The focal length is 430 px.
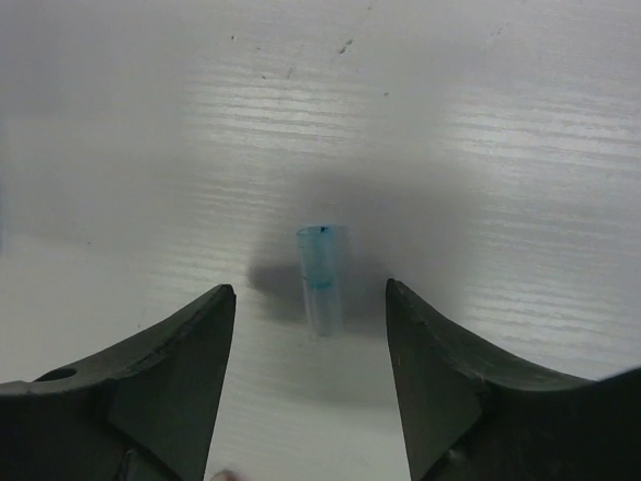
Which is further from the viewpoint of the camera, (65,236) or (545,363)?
(65,236)

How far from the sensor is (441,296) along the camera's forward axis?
0.15 metres

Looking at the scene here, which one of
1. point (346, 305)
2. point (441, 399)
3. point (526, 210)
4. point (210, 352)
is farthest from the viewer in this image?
point (346, 305)

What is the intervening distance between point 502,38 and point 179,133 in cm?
10.9

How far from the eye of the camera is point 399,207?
145mm

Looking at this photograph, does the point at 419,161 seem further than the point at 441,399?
Yes

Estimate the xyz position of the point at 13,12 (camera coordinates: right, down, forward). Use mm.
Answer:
(-108, -80, 150)

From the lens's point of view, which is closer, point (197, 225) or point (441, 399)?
point (441, 399)

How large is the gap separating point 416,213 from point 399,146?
0.075 ft

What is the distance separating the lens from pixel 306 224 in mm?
152

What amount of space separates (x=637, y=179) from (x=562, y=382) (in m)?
0.10

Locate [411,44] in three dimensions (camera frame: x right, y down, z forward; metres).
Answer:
(0.028, -0.060, 0.130)

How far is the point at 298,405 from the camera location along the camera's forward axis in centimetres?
17.5

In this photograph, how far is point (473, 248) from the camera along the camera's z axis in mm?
144

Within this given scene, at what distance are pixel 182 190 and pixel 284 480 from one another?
131mm

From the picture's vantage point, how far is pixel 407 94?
0.442 feet

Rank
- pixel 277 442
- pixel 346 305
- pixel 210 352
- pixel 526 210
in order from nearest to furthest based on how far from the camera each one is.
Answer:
pixel 210 352, pixel 526 210, pixel 346 305, pixel 277 442

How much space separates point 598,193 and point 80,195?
0.597 ft

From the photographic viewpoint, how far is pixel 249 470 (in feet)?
0.62

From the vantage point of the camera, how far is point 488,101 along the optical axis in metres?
0.13

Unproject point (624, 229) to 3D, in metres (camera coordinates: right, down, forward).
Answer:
(0.096, -0.003, 0.134)

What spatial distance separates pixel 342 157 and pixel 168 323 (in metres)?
0.08

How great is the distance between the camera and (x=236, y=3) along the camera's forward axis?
0.447 ft
